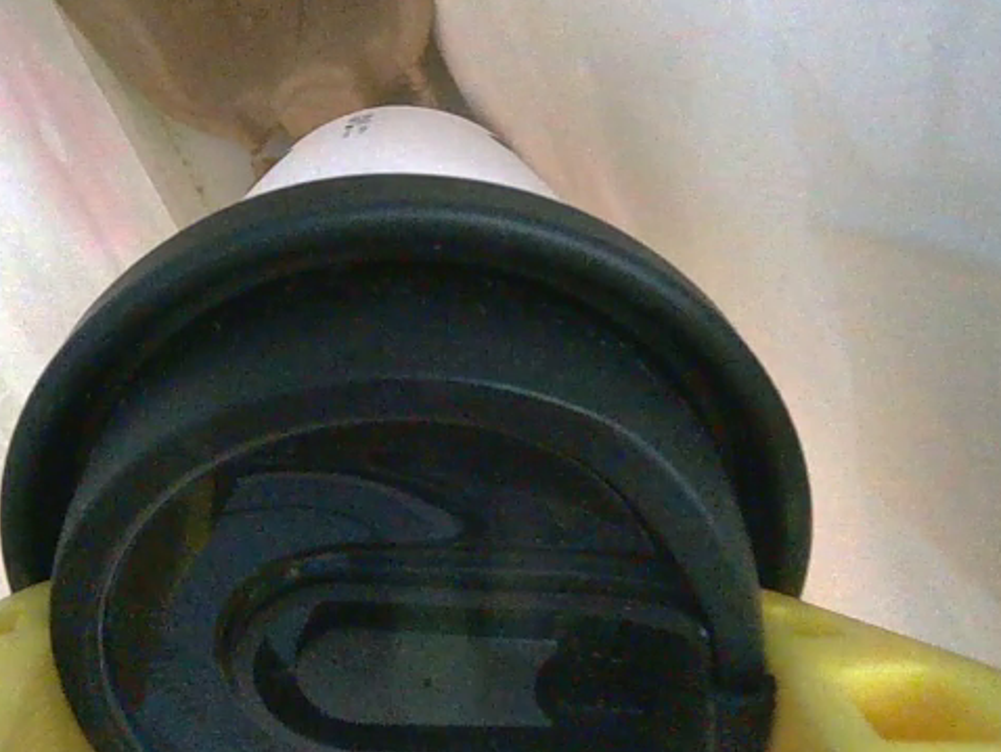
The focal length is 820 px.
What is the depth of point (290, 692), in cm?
8.0
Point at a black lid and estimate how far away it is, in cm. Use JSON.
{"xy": [421, 482], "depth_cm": 7.1}
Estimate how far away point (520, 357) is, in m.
0.068
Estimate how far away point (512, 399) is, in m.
0.065
